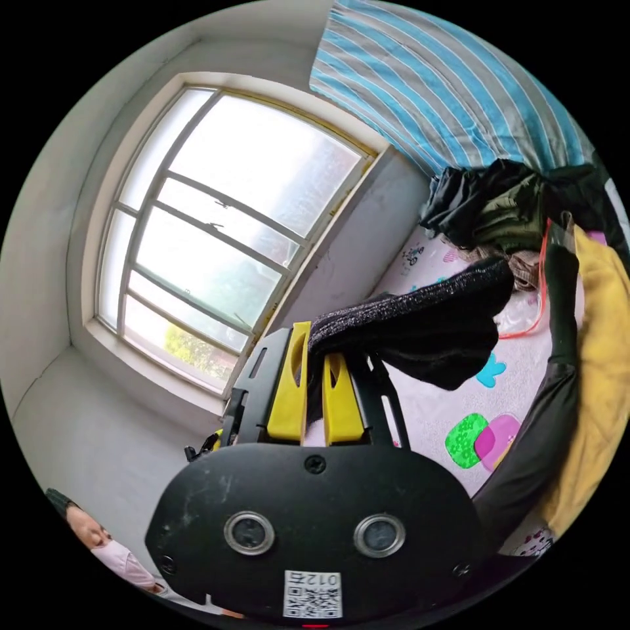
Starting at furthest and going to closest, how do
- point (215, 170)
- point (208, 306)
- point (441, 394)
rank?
point (208, 306) > point (215, 170) > point (441, 394)

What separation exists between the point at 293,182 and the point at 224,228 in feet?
2.136

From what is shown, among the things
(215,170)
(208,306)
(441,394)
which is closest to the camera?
(441,394)

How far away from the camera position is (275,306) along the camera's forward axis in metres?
1.566

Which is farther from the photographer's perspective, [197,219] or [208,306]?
[208,306]

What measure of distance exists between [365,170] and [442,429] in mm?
1699

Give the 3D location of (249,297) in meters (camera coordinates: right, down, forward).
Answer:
(-0.596, -0.204, 1.568)

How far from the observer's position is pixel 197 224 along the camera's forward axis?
3.930 feet

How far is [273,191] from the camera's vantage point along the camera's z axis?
3.959 feet

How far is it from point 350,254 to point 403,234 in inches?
17.64

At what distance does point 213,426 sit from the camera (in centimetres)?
184.6

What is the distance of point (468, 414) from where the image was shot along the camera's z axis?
0.424 metres

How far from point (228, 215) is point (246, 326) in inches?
38.98

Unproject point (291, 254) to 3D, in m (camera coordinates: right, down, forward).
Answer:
(-0.206, -0.548, 1.459)

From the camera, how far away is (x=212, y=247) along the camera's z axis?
1.326m

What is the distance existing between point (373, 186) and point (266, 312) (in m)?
1.313

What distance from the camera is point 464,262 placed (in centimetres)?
68.7

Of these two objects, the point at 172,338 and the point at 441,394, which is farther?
the point at 172,338

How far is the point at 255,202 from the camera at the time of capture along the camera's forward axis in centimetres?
122.4

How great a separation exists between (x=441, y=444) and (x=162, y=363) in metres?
2.510

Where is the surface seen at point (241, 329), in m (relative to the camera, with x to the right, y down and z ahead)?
(-0.694, 0.080, 1.624)

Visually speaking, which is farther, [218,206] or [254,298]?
[254,298]

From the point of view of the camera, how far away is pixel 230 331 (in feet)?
5.453
